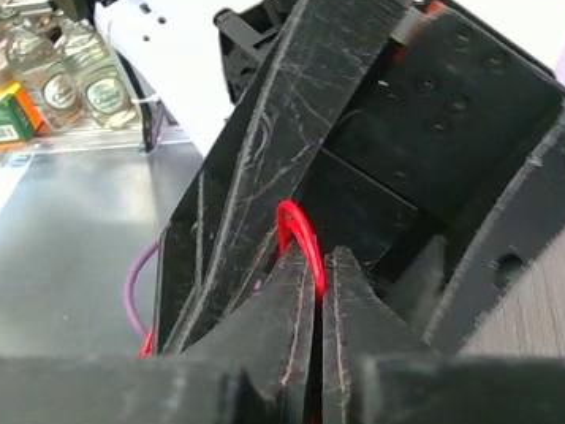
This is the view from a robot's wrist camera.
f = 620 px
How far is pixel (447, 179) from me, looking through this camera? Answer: 0.166m, roughly.
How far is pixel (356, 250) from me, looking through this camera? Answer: 0.183m, roughly.
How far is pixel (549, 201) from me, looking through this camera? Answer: 0.147m, roughly.
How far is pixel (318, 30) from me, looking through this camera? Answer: 0.137m, roughly.
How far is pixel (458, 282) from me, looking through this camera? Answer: 0.147m, roughly.
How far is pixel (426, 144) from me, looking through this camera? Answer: 0.163m, roughly.
